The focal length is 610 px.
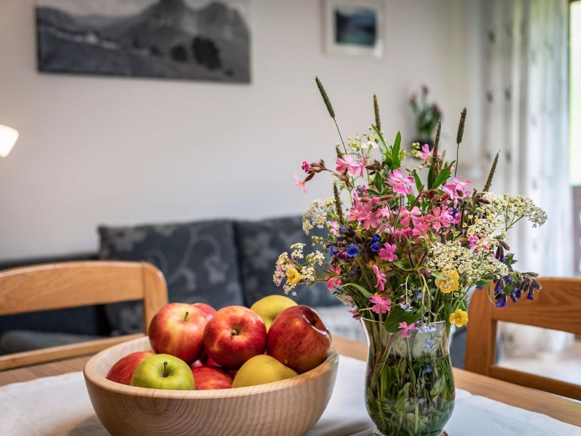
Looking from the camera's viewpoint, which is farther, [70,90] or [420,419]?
[70,90]

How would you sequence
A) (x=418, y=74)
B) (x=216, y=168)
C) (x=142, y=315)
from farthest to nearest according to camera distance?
(x=418, y=74)
(x=216, y=168)
(x=142, y=315)

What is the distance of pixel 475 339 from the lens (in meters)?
1.26

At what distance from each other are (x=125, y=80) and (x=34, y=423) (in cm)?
224

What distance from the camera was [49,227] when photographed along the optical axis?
279 cm

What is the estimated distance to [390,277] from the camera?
806 millimetres

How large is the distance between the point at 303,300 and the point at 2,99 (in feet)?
5.27

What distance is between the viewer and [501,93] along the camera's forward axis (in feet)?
12.7

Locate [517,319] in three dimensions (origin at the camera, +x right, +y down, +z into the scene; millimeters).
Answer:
(453, 202, 1217)

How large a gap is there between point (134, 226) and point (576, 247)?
272 cm

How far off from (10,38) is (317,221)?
7.68ft

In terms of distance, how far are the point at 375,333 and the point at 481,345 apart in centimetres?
50

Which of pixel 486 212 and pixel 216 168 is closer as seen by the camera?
pixel 486 212

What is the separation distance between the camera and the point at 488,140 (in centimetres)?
394

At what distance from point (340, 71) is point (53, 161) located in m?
1.73

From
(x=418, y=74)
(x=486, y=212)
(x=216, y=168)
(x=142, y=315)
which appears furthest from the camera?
(x=418, y=74)

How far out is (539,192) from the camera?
375cm

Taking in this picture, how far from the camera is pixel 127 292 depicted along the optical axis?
151cm

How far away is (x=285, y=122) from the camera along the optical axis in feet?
11.3

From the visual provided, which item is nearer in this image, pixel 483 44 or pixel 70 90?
pixel 70 90

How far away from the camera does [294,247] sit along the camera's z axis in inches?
34.2

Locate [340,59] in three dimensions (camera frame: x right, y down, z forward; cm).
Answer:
(30, -94, 364)

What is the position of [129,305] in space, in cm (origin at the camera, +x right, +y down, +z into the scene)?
(-67, 36, 255)
